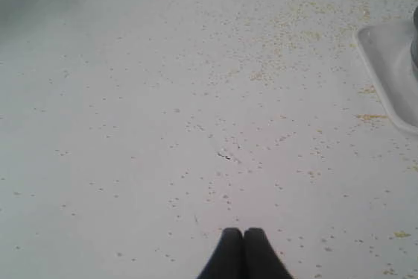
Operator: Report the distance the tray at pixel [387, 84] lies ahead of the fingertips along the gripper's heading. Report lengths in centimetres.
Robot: 26.9
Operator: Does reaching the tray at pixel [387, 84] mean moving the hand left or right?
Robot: right
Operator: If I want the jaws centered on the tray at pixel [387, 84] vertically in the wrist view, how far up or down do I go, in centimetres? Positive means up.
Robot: 1.0
